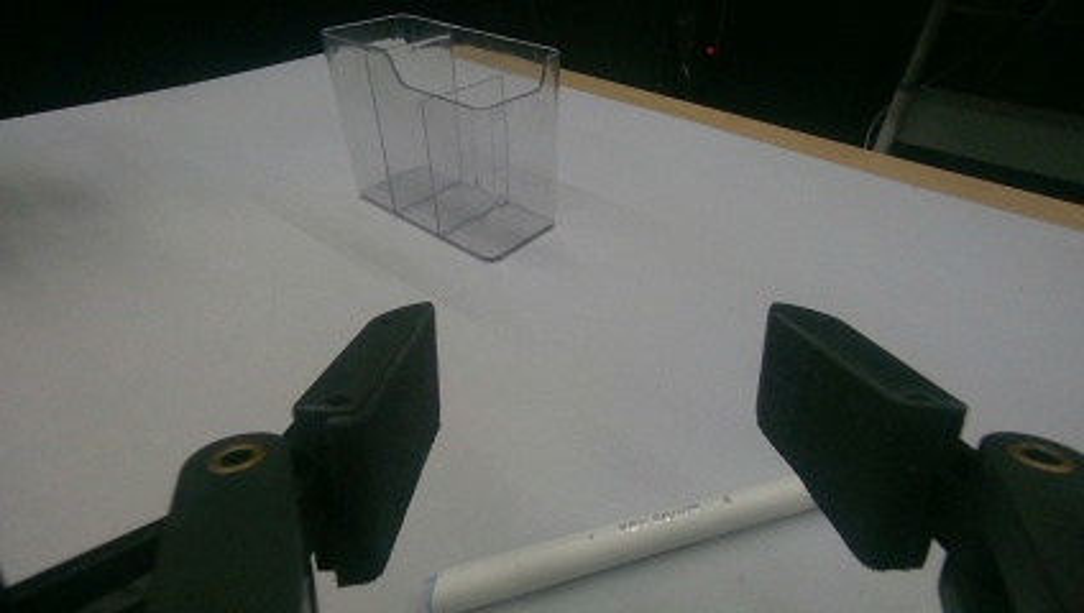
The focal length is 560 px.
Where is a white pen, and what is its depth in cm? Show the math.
Position in the image: (492, 581)
Edges: (613, 524), (624, 563)
Apparent span = √((624 − 613)² + (563 − 524)²) = 41 px
Physical span ≈ 1.2 cm
Distance from the camera = focal length × physical span / apparent span = 560 × 1.2 / 41 = 16.4 cm
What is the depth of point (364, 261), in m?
0.307
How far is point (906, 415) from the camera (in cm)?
6.7
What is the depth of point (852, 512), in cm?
7.7
